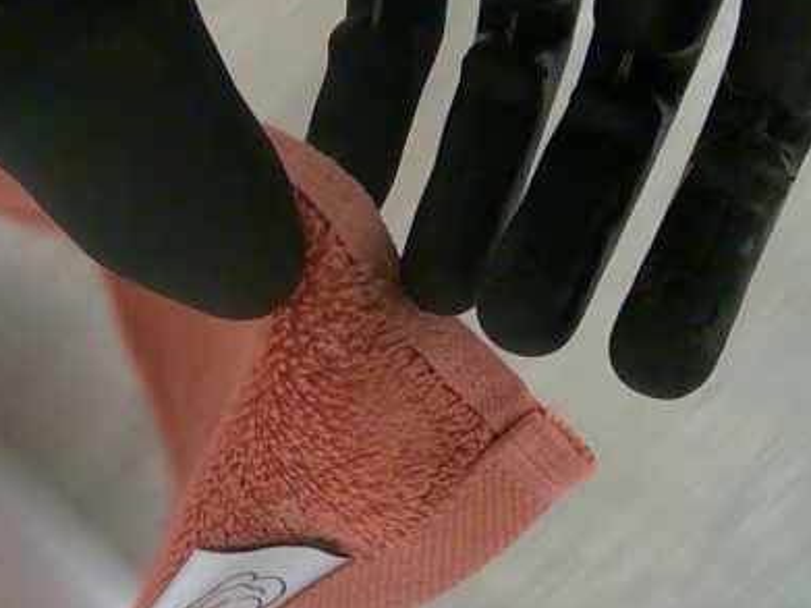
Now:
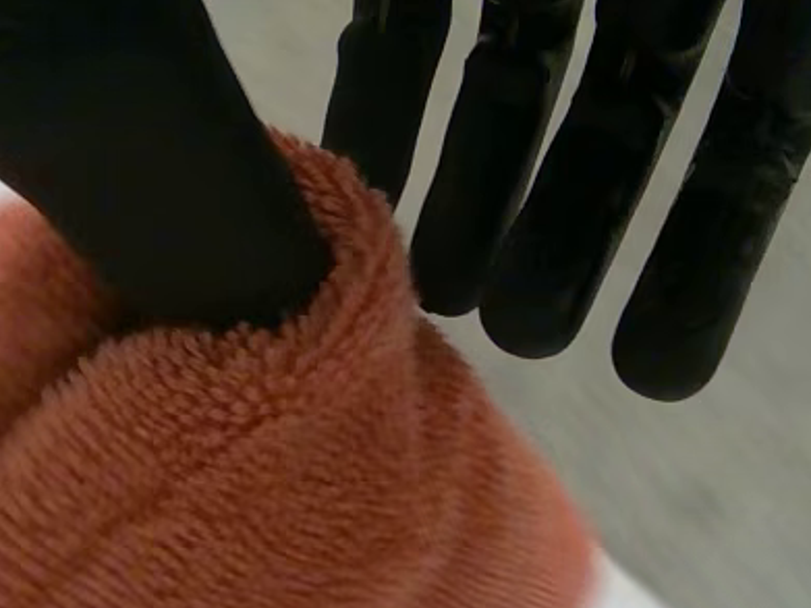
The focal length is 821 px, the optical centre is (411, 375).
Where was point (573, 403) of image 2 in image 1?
[159, 534]
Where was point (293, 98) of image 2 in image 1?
out of view
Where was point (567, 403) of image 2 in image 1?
[153, 534]
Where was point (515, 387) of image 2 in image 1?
[105, 514]
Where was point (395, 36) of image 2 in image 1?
moved
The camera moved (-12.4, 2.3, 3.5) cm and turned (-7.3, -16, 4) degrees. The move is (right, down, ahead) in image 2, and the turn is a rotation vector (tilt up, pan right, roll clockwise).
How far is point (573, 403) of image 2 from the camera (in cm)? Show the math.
In image 1: (159, 534)
Lens distortion: small
Without the rotation = (159, 534) rotated by (7.3, 16, -4) degrees = (405, 431)
Shift in x = 405 - 573 = -168 px
Pixels from centre = 405 - 411 = -6 px
Depth = (focal length * move right - pixels from centre * move ahead) / shift = (821 * (-12.4) - (-6) * 3.5) / (-168) = (-10180.4 - (-21)) / (-168) = -10159.4 / (-168) = 60.5 cm
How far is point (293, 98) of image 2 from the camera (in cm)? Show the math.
In image 1: out of view, so can't triangulate
Estimated depth: about 70.4 cm
